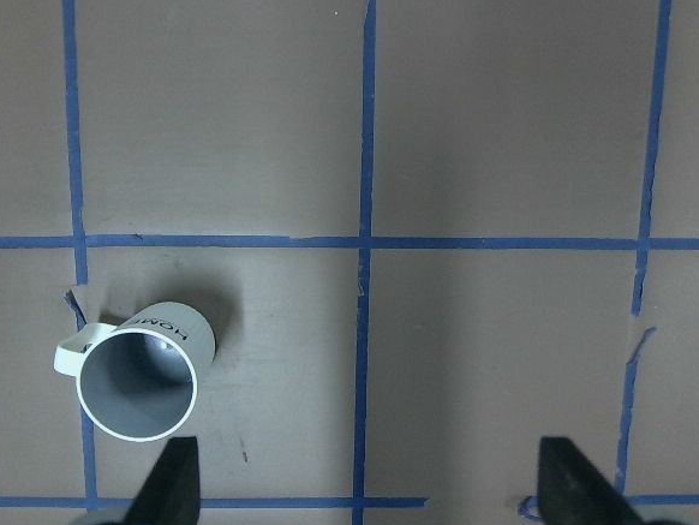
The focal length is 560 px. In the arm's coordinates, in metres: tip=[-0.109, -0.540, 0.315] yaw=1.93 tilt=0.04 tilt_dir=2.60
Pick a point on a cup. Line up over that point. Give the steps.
Cup: at (138, 371)
Spot straight below the gripper: (328, 284)
Error right in the image ≈ -0.164 m
Error up in the image ≈ -0.071 m
Image right, in the arm's axes = (cos(yaw), sin(yaw)) = (cos(1.93), sin(1.93)) = (-0.352, 0.936)
Image up, in the arm's axes = (-sin(yaw), cos(yaw)) = (-0.936, -0.352)
Move = error right × image right + error up × image up = -0.164 × (-0.352, 0.936) + (-0.071) × (-0.936, -0.352) = (0.124, -0.129) m
New position = tip + move = (-0.109, -0.540) + (0.124, -0.129) = (0.015, -0.669) m
Distance to move = √(0.124² + (-0.129)²) = 0.179 m
Lined up already (within 0.02 m)? 0.179 ≥ 0.02, so no
